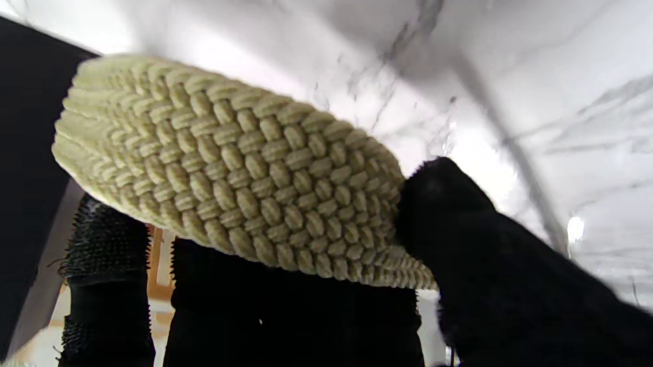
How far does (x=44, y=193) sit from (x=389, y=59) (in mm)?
159

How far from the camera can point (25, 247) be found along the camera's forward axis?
0.432ft

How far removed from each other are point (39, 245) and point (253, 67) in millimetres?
123

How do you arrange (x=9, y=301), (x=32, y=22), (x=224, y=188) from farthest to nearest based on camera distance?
(x=32, y=22) > (x=9, y=301) > (x=224, y=188)

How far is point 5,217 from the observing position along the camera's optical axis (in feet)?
0.428

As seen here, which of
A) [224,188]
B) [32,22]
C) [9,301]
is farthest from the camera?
[32,22]

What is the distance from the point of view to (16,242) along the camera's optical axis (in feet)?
0.428

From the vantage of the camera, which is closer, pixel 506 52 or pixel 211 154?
pixel 211 154

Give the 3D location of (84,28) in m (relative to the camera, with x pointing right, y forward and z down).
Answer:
(-0.110, 0.152, -0.071)

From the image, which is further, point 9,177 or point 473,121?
point 473,121

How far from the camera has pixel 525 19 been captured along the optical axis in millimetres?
131

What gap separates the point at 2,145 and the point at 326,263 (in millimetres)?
153

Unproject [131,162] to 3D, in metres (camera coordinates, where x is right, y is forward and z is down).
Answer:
(-0.042, 0.072, -0.005)

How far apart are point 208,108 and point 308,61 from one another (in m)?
0.096

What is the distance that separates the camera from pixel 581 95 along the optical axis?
165 millimetres

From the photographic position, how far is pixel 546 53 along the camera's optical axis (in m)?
0.145

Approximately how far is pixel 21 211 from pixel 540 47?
21.5cm

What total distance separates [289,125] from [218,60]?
0.358 feet

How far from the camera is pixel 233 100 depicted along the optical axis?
7.5 centimetres

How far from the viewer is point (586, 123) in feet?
0.600

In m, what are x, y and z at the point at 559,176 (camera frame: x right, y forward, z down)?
(0.141, 0.235, -0.004)

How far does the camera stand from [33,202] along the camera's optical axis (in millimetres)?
137
